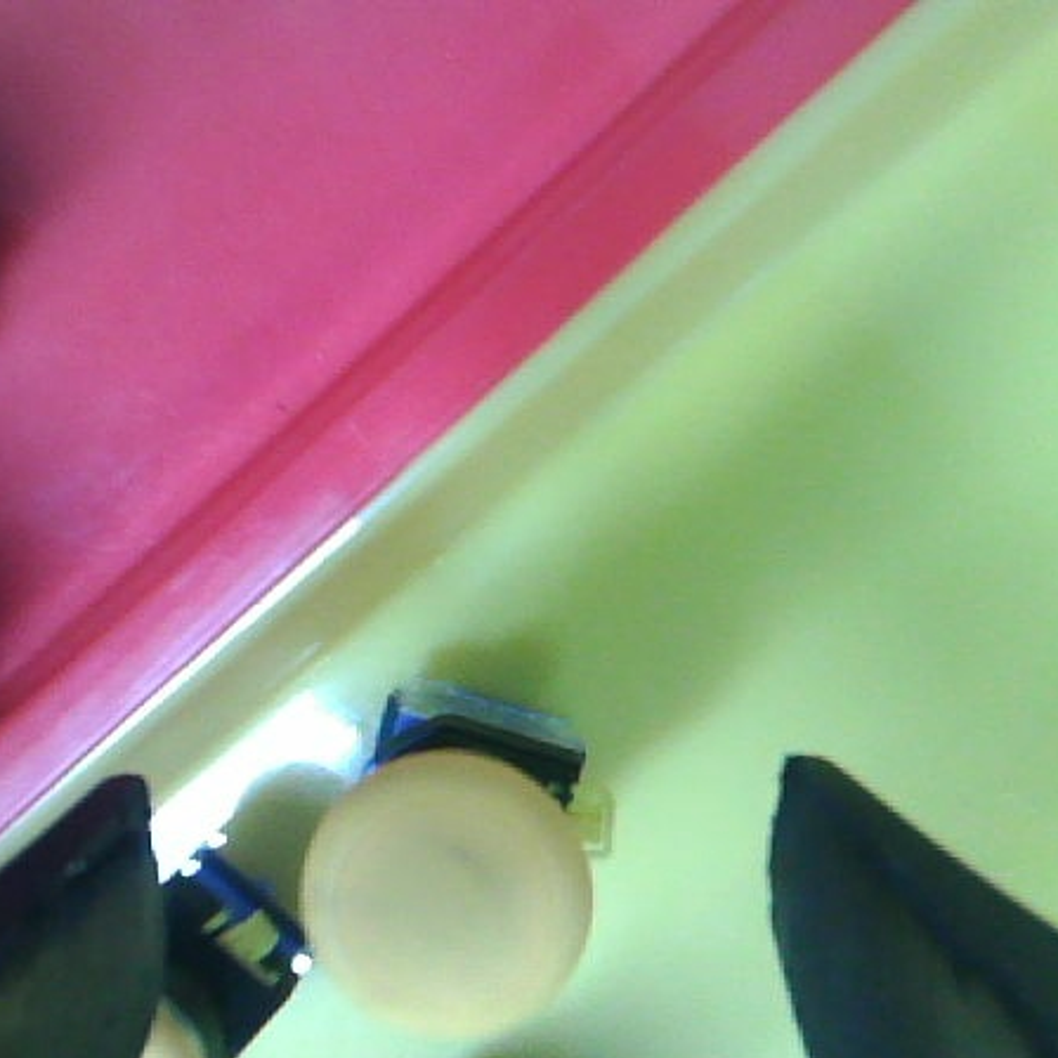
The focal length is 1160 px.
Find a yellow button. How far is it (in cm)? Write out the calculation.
Pixel: (445, 884)
Edge pixels: (314, 836), (584, 950)
Apparent size = sqrt((584 - 314)^2 + (950 - 836)^2) = 293 px
True size ≈ 3.9 cm
Distance from the camera = focal length * true size / apparent size = 1160 * 3.9 / 293 = 15.4 cm
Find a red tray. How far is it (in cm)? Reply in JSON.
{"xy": [301, 213], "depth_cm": 22.3}
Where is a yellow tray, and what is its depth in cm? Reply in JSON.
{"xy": [889, 475], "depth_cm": 21.9}
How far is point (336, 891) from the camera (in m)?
0.154
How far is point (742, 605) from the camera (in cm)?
22.2
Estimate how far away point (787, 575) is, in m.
0.221
